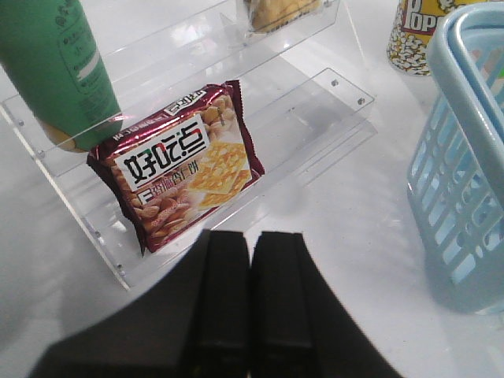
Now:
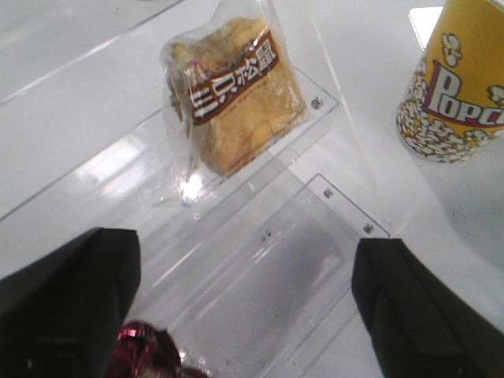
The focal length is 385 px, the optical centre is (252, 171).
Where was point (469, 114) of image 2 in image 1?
[429, 24]
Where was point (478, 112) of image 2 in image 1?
[434, 21]
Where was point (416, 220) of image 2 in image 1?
[397, 105]
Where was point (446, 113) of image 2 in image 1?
[415, 27]
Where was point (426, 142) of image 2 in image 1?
[405, 58]
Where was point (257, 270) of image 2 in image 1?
[285, 127]
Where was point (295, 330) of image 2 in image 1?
[309, 157]
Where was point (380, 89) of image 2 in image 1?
[377, 34]
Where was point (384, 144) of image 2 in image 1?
[377, 65]
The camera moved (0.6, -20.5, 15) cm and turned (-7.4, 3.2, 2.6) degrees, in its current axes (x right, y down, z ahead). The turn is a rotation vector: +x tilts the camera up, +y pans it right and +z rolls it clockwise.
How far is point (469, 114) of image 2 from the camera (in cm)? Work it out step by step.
Match in image 1: (429, 24)
Lens distortion: small
Corrected for the turn = (429, 24) rotated by (7.4, -3.2, -2.6) degrees = (405, -40)
Parallax in y = -40 − 114 = -154 px
Pixels from centre = -40 − 171 = -211 px
Depth = (focal length × move down − pixels from centre × move ahead) / parallax = (385 × (-20.5) − (-211) × 15) / (-154) = (-7892.5 − (-3165)) / (-154) = -4727.5 / (-154) = 30.7 cm
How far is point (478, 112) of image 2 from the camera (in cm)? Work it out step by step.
Match in image 1: (434, 21)
Lens distortion: small
Corrected for the turn = (434, 21) rotated by (7.4, -3.2, -2.6) degrees = (410, -43)
Parallax in y = -43 − 112 = -155 px
Pixels from centre = -43 − 171 = -214 px
Depth = (focal length × move down − pixels from centre × move ahead) / parallax = (385 × (-20.5) − (-214) × 15) / (-155) = (-7892.5 − (-3210)) / (-155) = -4682.5 / (-155) = 30.2 cm
